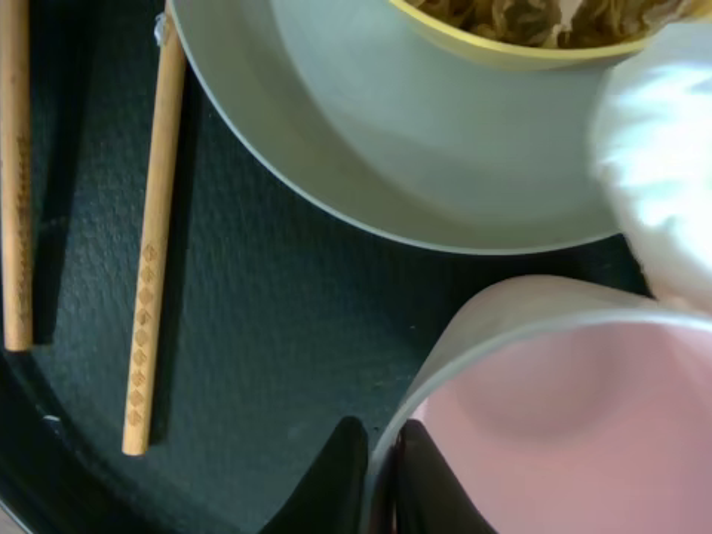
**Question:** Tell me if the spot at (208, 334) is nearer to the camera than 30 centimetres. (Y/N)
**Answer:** Y

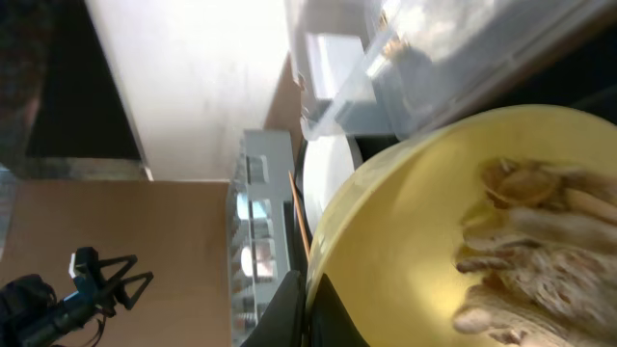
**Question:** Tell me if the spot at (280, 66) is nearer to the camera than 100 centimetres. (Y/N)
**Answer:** Y

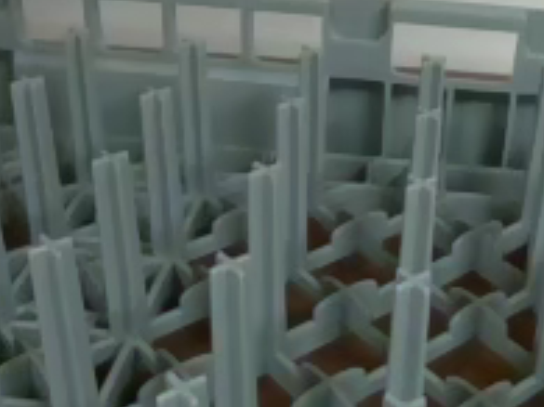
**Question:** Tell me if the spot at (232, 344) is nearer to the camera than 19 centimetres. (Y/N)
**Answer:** N

